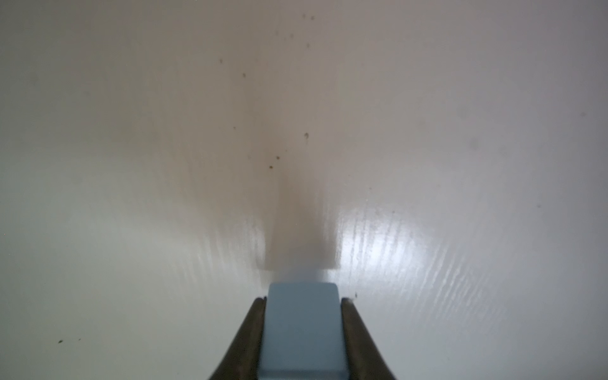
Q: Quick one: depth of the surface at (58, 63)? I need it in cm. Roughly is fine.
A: 7 cm.
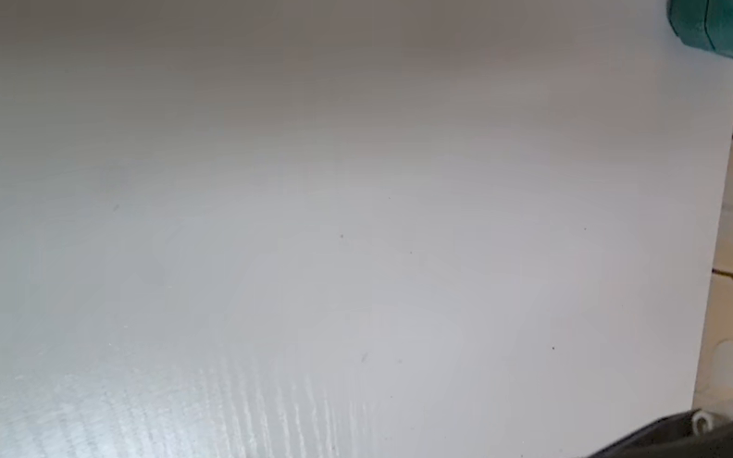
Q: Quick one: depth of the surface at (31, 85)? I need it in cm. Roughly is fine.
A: 17 cm.
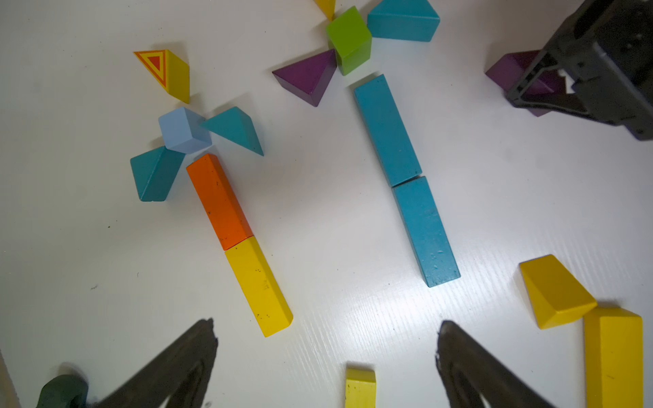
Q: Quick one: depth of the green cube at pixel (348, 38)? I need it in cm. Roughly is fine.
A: 19 cm.
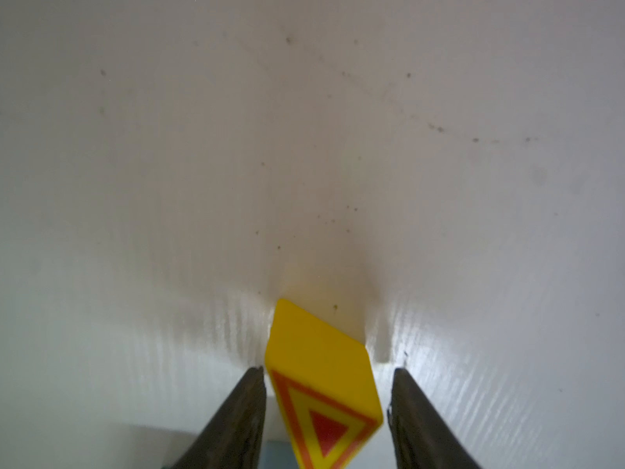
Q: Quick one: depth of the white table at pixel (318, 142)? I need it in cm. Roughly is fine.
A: 7 cm.
